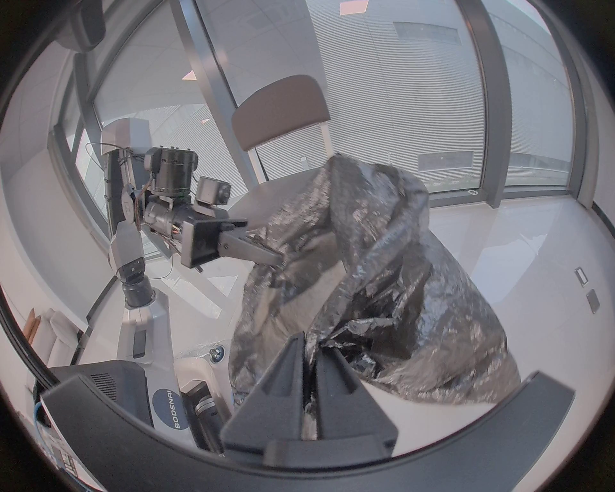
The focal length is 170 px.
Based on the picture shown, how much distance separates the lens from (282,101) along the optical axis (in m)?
0.482

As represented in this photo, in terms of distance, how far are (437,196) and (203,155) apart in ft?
4.836

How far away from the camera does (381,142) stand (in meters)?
0.773

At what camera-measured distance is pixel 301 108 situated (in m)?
0.486

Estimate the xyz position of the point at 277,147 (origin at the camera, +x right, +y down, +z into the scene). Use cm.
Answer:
(-16.3, -55.7, 85.9)

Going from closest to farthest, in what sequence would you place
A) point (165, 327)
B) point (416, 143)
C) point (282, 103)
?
point (165, 327) < point (282, 103) < point (416, 143)

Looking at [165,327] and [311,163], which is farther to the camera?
[311,163]

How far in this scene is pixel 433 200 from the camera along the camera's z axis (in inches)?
33.72

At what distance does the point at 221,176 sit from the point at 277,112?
1.953 ft

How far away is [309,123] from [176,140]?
0.910m

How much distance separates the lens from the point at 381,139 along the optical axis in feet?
2.488

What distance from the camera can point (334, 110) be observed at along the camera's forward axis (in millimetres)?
706

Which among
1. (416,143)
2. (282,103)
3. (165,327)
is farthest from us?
(416,143)

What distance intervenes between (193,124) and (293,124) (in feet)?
2.261

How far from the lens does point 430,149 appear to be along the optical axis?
0.722 m

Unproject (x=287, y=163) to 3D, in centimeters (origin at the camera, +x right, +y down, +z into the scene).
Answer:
(-11.1, -48.2, 91.3)

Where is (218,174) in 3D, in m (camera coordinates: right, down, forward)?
(-0.548, -0.441, 0.914)

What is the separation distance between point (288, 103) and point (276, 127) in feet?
0.327

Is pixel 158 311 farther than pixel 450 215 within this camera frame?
No

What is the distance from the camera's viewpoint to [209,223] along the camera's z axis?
0.159 metres

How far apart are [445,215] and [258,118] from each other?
3.597 ft

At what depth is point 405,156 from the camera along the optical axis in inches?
31.08

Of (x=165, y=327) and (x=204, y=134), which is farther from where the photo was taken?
(x=204, y=134)
